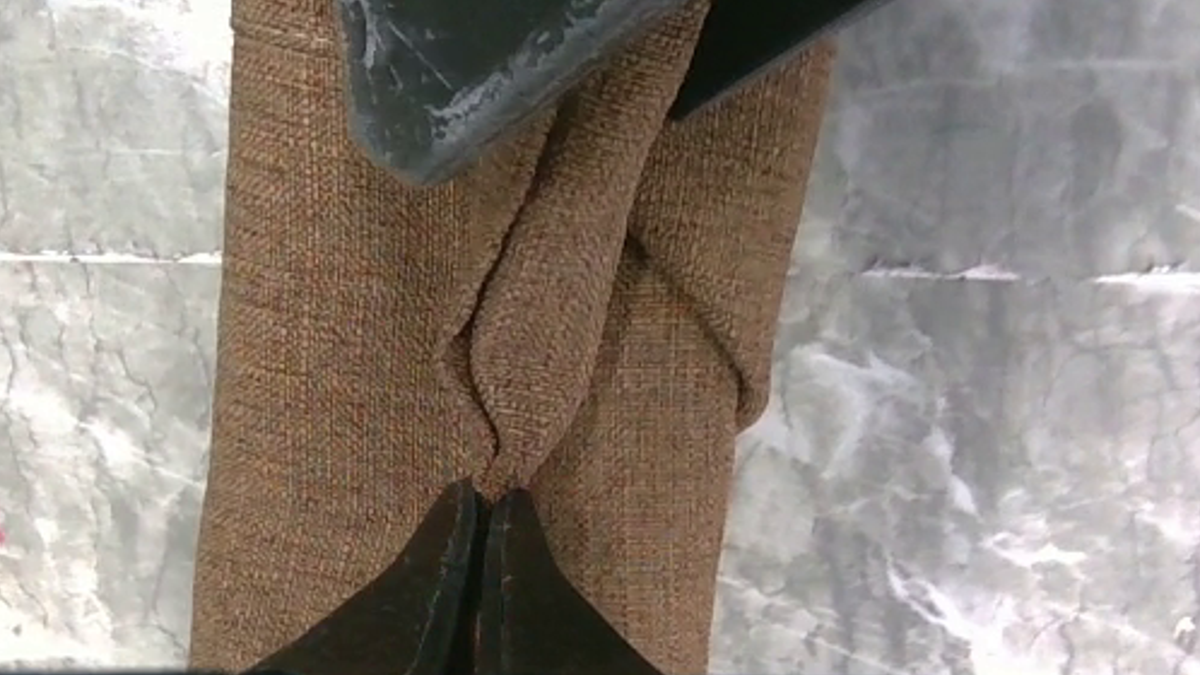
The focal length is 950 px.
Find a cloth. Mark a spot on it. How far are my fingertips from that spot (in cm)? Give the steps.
Where the fingertips would meet: at (486, 510), depth ≈ 14.9 cm
Cloth: at (545, 324), depth ≈ 13.6 cm
Ahead = object depth − fingertip depth = 13.6 − 14.9 = -1.3 cm
Right of the fingertips ≈ 0.9 cm
Down from the fingertips ≈ -2.8 cm
Distance = √(ahead² + right² + down²) = √((-1.3)² + 0.9² + (-2.8)²) = 3.2 cm
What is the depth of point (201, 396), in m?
0.170
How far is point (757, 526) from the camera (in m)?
0.178
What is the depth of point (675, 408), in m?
0.155
